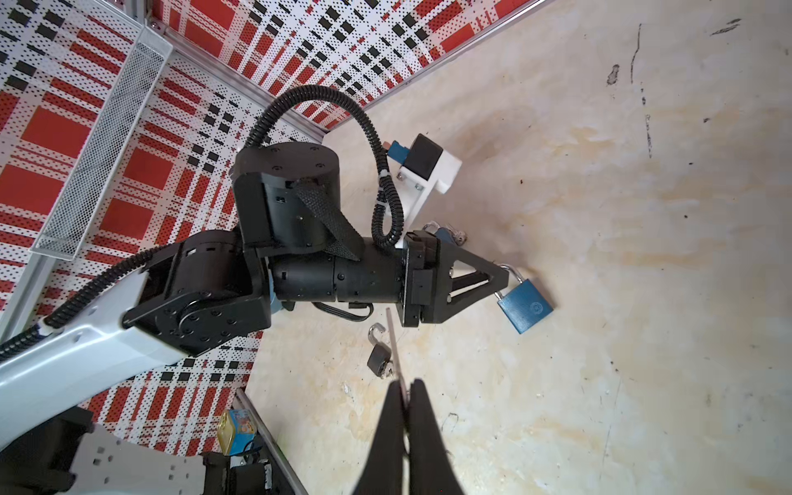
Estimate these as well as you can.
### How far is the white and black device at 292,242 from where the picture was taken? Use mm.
~191 mm.

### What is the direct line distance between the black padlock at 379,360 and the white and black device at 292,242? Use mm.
~250 mm.

